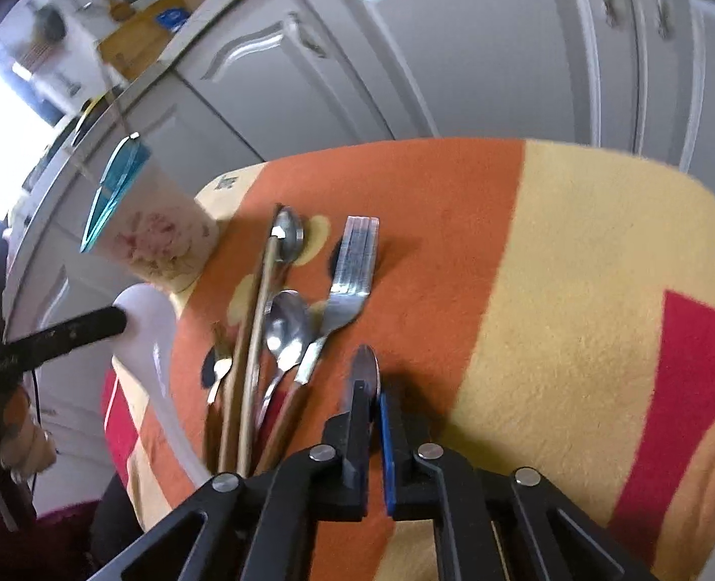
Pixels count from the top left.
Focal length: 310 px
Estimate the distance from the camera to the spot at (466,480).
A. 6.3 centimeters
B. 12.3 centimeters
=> A
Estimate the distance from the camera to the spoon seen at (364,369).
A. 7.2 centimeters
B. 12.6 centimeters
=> B
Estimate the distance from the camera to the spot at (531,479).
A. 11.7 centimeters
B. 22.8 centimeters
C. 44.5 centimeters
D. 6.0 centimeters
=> D
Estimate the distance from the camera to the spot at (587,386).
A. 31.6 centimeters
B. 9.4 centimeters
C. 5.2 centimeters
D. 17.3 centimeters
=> B
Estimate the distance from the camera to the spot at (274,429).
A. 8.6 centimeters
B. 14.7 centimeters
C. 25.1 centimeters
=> B
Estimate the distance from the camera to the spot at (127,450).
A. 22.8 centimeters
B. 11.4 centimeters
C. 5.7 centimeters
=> A
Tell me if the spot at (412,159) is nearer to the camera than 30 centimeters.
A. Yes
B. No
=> A
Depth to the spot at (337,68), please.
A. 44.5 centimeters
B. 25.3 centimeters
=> A
